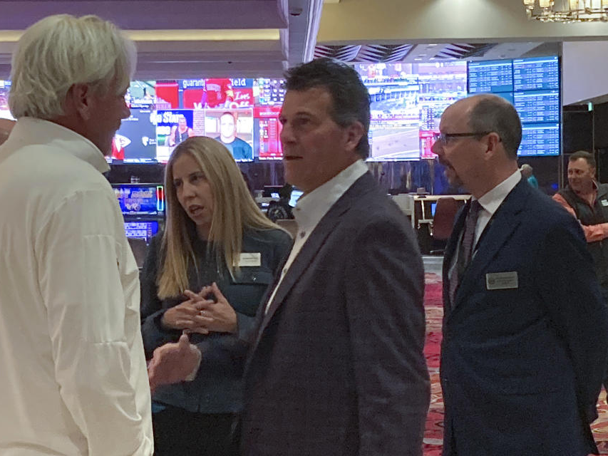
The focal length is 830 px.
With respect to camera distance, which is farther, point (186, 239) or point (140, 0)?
point (140, 0)

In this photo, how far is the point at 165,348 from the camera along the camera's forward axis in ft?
6.72

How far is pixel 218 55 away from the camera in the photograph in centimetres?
1012

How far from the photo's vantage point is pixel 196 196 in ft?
8.12

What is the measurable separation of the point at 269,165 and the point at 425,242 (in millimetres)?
3338

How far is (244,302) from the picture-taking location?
7.68 feet

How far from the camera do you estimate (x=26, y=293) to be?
4.75 ft

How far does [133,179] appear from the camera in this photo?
39.4 ft

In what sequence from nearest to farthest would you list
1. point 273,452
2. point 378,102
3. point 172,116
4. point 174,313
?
1. point 273,452
2. point 174,313
3. point 172,116
4. point 378,102

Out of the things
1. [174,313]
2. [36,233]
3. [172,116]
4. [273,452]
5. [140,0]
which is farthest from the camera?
[172,116]

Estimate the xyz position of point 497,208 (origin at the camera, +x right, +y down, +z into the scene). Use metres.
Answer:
(0.57, -0.06, 2.43)

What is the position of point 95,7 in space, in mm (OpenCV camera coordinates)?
(-1835, -1945, 7290)

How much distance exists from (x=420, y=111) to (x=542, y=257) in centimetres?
1404

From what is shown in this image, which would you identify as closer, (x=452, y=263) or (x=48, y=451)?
(x=48, y=451)

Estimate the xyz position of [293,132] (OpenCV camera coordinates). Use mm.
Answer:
(-23, -204, 1758)

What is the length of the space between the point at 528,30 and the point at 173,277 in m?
8.88

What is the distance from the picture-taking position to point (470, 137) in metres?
2.49

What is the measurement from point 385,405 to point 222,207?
1.07m

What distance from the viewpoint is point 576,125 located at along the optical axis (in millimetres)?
16435

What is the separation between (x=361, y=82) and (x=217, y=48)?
27.2ft

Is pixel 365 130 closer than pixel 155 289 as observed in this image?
Yes

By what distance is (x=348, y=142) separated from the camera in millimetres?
1759

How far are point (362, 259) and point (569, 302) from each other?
3.03 feet
